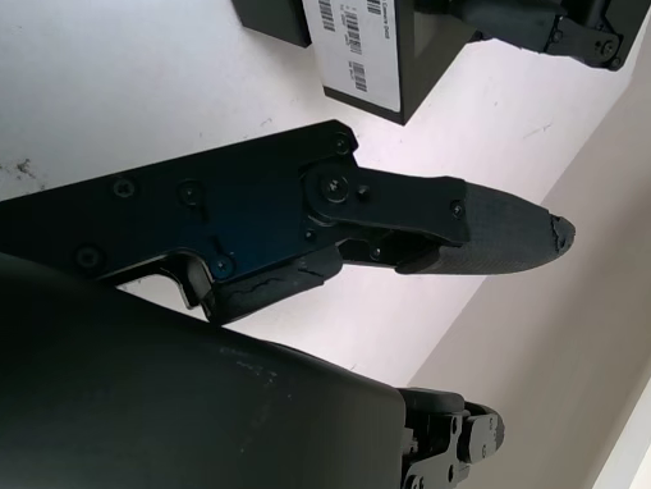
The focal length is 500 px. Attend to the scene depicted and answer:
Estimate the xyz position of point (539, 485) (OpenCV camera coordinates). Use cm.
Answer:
(28.4, 32.2, 63.4)

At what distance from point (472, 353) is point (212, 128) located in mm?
582

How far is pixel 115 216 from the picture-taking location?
0.075m

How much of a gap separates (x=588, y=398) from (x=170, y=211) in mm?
755

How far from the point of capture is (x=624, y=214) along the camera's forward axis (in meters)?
0.791

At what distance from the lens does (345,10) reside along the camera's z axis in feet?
0.581

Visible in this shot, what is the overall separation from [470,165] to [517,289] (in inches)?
13.31

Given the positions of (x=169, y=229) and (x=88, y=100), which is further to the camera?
(x=88, y=100)

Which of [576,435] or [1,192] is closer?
[1,192]

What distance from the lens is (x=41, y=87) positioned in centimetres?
17.5

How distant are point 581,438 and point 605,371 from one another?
108 mm

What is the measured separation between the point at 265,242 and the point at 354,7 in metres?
0.124

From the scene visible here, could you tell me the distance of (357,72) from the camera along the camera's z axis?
20.0cm

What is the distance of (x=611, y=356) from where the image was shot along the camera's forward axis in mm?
702

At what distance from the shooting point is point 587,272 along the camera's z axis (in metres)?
0.758

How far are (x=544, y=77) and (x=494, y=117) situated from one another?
0.105 metres

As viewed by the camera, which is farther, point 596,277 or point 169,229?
point 596,277

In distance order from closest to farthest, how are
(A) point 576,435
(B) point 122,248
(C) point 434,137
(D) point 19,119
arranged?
1. (B) point 122,248
2. (D) point 19,119
3. (C) point 434,137
4. (A) point 576,435

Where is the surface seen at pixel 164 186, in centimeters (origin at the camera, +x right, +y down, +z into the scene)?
(-2.4, -0.9, 7.9)

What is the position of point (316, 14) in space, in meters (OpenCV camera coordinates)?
(-0.003, -0.083, 0.186)

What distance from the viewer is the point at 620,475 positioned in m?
0.503

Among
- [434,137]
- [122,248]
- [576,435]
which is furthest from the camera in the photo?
[576,435]

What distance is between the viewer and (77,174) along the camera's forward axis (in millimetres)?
198
